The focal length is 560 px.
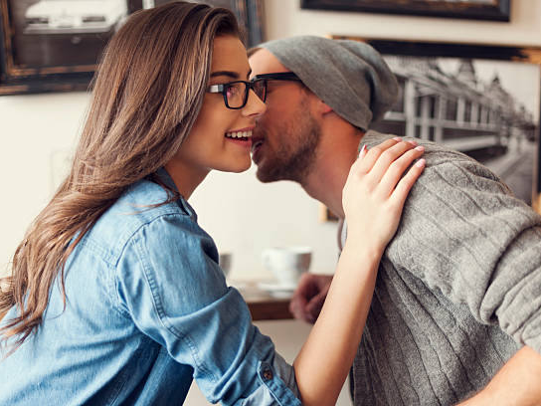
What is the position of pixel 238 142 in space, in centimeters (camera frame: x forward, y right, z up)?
(105, -6, 11)

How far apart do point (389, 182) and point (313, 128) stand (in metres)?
0.45

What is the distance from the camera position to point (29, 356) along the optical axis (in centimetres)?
91

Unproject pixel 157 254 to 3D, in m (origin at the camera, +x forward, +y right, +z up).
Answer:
(0.82, -0.16, -0.07)

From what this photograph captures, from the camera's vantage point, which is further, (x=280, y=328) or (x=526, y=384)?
(x=280, y=328)

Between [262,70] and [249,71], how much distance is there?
0.77 feet

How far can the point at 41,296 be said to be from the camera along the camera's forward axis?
2.99ft

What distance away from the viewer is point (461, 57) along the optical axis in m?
1.93

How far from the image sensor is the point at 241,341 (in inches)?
32.9

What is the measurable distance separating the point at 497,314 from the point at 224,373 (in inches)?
15.4

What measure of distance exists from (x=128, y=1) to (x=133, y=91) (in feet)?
3.03

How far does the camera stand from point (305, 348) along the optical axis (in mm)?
908

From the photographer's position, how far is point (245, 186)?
6.09 feet

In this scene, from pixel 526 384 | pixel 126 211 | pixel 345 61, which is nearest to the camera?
pixel 526 384

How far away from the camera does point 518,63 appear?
197 cm

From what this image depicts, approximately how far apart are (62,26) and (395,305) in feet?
4.33

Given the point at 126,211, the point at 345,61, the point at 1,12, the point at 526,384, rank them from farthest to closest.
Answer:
1. the point at 1,12
2. the point at 345,61
3. the point at 126,211
4. the point at 526,384

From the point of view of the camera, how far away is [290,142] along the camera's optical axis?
4.29ft

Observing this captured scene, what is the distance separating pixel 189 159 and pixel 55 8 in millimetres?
980

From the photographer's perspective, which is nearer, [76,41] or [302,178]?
[302,178]

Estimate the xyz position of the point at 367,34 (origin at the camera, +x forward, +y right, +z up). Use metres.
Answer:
(1.87, 0.32, 0.56)

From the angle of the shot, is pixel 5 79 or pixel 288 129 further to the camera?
pixel 5 79

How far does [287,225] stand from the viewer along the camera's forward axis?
1.90 meters
